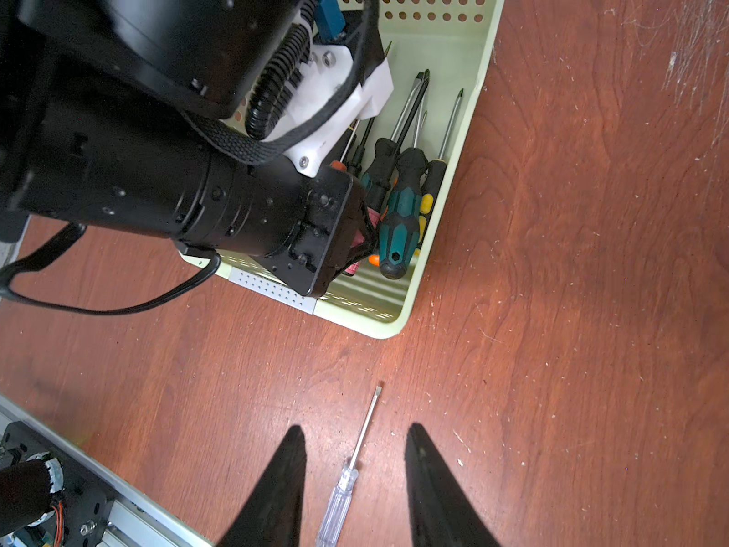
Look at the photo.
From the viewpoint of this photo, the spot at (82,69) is 8 cm away.
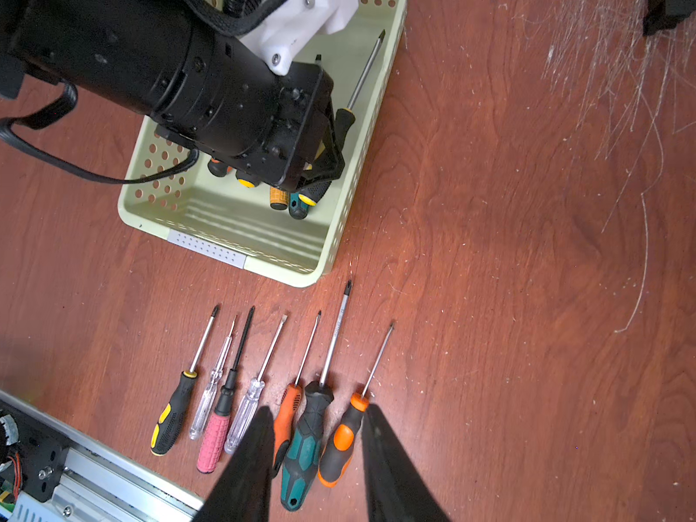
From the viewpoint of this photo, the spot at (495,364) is 28 cm away.
